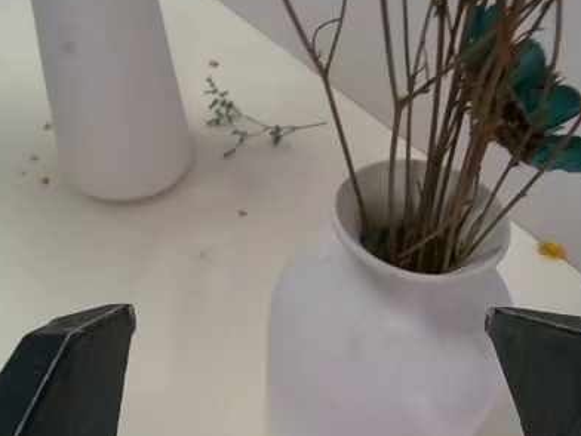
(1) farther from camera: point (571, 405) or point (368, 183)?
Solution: Point (368, 183), by depth.
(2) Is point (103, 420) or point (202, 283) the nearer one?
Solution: The nearer one is point (103, 420).
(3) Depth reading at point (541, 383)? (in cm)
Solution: Roughly 8.6 cm.
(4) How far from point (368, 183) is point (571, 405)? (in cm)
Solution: That's roughly 11.6 cm.
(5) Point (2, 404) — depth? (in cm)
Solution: I'd say 6.1 cm.
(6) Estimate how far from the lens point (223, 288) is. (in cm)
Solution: I'd estimate 34.1 cm.
